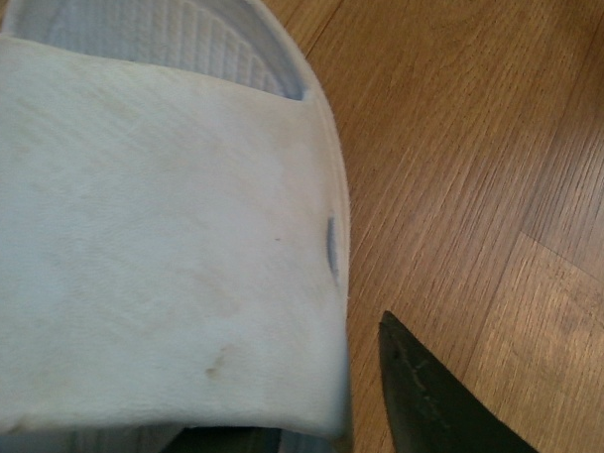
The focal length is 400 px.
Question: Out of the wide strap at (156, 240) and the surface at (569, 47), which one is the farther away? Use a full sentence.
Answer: Between the wide strap at (156, 240) and the surface at (569, 47), the greater distance from the camera belongs to the surface at (569, 47).

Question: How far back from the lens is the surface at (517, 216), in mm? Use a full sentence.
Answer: The surface at (517, 216) has a depth from the camera of 159mm.

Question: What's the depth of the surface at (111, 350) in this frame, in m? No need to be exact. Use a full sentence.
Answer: From the lens, the surface at (111, 350) is about 0.06m away.

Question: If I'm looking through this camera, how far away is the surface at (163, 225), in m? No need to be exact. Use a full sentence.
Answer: The surface at (163, 225) is at a depth of 0.07m.

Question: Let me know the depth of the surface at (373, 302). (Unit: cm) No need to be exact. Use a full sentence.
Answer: The depth of the surface at (373, 302) is 13cm.

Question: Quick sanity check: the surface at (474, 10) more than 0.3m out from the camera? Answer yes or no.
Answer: No.

